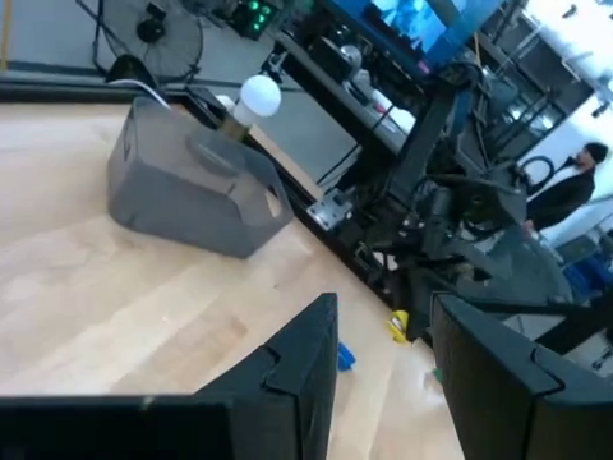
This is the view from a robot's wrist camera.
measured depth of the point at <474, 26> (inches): 52.3
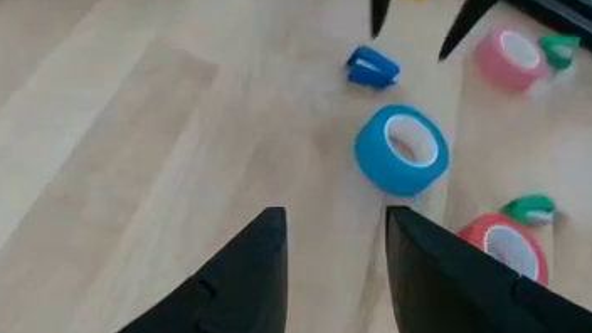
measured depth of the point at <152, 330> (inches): 2.4
